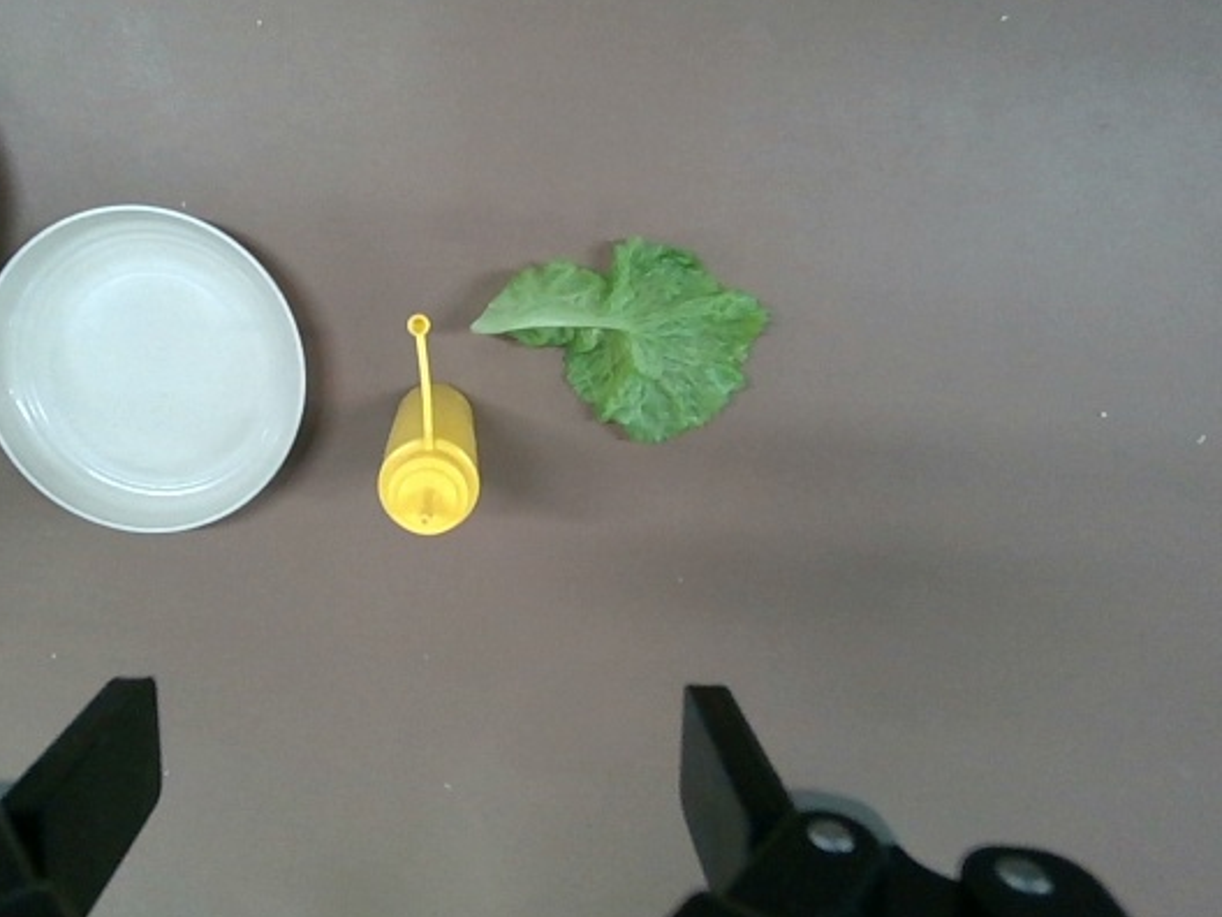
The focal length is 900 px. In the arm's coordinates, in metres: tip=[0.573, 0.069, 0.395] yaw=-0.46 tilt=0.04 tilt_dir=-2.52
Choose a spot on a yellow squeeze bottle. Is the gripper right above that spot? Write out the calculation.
Yellow squeeze bottle: pixel (427, 459)
Going straight down, the gripper lands at: (476, 377)
Error right in the picture ≈ -0.019 m
Error up in the picture ≈ -0.015 m
Picture right, in the arm's axes = (cos(yaw), sin(yaw)) = (cos(-0.46), sin(-0.46)) = (0.896, -0.444)
Picture up, in the arm's axes = (-sin(yaw), cos(yaw)) = (0.444, 0.896)
Move = error right · picture right + error up · picture up = -0.019 · (0.896, -0.444) + (-0.015) · (0.444, 0.896) = (-0.024, -0.005) m
Goal = tip + move = (0.573, 0.069) + (-0.024, -0.005) = (0.549, 0.064) m
Distance to move = √((-0.024)² + (-0.005)²) = 0.025 m
Lined up (within 0.02 m)? 0.025 ≥ 0.02, so no
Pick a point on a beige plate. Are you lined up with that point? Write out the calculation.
Beige plate: pixel (140, 367)
Going straight down, the gripper lands at: (476, 377)
Error right in the picture ≈ -0.207 m
Error up in the picture ≈ 0.010 m
Picture right, in the arm's axes = (cos(yaw), sin(yaw)) = (cos(-0.46), sin(-0.46)) = (0.896, -0.444)
Picture up, in the arm's axes = (-sin(yaw), cos(yaw)) = (0.444, 0.896)
Move = error right · picture right + error up · picture up = -0.207 · (0.896, -0.444) + 0.010 · (0.444, 0.896) = (-0.181, 0.101) m
Goal = tip + move = (0.573, 0.069) + (-0.181, 0.101) = (0.392, 0.170) m
Distance to move = √((-0.181)² + 0.101²) = 0.207 m
Lined up (within 0.02 m)? 0.207 ≥ 0.02, so no
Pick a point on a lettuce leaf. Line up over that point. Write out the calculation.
Lettuce leaf: pixel (642, 334)
Going straight down, the gripper lands at: (476, 377)
Error right in the picture ≈ 0.099 m
Error up in the picture ≈ 0.028 m
Picture right, in the arm's axes = (cos(yaw), sin(yaw)) = (cos(-0.46), sin(-0.46)) = (0.896, -0.444)
Picture up, in the arm's axes = (-sin(yaw), cos(yaw)) = (0.444, 0.896)
Move = error right · picture right + error up · picture up = 0.099 · (0.896, -0.444) + 0.028 · (0.444, 0.896) = (0.101, -0.019) m
Goal = tip + move = (0.573, 0.069) + (0.101, -0.019) = (0.674, 0.050) m
Distance to move = √(0.101² + (-0.019)²) = 0.103 m
Already lined up (within 0.02 m)? 0.103 ≥ 0.02, so no
